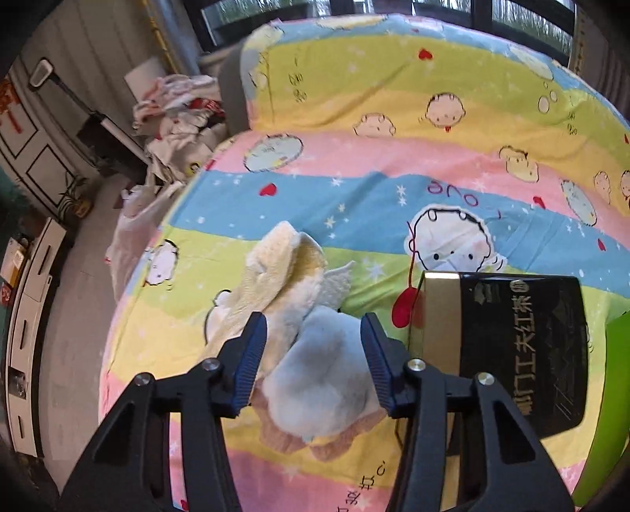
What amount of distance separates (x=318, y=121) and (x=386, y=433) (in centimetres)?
46.4

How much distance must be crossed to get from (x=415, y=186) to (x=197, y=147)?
1.526 feet

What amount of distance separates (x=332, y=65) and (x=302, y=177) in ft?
0.74

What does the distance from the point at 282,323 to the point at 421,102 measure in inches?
15.91

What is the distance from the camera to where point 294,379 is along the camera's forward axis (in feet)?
0.41

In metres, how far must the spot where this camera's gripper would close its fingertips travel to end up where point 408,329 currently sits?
0.12

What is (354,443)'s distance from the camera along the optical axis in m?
0.16

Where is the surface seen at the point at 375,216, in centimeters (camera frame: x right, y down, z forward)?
(6.8, -4.8, 27.1)

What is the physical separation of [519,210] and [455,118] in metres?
0.19

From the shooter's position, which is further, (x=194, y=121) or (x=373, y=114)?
(x=194, y=121)

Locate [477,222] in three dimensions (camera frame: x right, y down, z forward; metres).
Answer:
(0.191, -0.042, 0.239)

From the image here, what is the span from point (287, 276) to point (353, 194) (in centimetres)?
18.0

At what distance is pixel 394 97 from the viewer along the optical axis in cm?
32.9

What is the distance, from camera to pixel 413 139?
0.34 metres

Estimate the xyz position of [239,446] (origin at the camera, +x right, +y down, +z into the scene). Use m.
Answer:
(-0.074, 0.180, 0.171)

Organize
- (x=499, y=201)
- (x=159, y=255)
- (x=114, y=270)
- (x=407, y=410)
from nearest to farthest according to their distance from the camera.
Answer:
(x=407, y=410) → (x=499, y=201) → (x=159, y=255) → (x=114, y=270)

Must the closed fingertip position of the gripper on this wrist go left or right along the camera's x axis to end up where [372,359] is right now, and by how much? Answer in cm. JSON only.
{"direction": "right", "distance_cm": 2.2}

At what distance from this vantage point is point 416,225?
256 mm

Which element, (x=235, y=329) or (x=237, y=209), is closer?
(x=235, y=329)

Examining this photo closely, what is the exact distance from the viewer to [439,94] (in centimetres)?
29.7

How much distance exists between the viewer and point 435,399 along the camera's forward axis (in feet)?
0.18

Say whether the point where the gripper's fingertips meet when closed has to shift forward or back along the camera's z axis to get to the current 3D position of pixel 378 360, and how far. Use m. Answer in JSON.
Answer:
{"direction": "back", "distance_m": 0.046}

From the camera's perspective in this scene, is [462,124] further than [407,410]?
Yes

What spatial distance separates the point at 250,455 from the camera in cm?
16.6

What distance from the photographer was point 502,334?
10.7cm

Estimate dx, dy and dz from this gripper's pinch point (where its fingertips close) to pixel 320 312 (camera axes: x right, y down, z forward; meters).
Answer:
(0.001, -0.007, 0.002)

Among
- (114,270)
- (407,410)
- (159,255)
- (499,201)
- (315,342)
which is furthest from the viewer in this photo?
(114,270)
